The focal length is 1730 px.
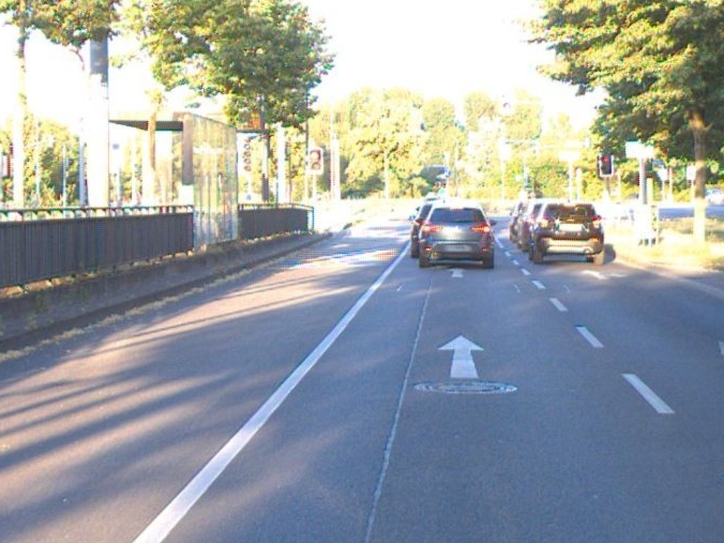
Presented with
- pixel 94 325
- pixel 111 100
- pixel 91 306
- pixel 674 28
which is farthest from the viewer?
pixel 674 28

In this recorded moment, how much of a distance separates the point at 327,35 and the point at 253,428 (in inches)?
1636

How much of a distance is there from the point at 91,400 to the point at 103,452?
9.28ft

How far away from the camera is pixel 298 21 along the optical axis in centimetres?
4285

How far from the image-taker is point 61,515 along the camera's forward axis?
867 cm

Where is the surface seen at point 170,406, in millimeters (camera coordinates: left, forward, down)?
(1432, 13211, 967)

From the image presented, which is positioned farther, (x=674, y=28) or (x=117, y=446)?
(x=674, y=28)

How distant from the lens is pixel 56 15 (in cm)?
2338

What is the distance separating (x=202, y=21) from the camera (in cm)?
3287

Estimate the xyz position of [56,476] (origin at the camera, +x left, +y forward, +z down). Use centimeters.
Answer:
(171, 993, 109)

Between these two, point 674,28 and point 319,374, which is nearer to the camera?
point 319,374

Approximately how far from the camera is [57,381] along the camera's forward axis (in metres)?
15.0

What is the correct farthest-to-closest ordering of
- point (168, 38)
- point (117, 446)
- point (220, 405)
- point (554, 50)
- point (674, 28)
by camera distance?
point (554, 50), point (674, 28), point (168, 38), point (220, 405), point (117, 446)

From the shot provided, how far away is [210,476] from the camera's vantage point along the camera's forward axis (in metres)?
9.84

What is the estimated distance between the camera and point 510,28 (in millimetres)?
44524

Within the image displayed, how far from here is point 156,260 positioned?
30476 millimetres

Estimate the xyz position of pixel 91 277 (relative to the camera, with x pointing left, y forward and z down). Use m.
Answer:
(3.83, 24.87, 0.08)

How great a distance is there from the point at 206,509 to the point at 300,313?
15.1 m

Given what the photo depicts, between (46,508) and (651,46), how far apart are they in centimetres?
3428

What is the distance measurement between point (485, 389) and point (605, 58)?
97.1 feet

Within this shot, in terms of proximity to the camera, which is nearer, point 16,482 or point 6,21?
point 16,482

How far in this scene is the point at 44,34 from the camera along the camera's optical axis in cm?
2414

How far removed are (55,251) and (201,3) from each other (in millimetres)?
10835
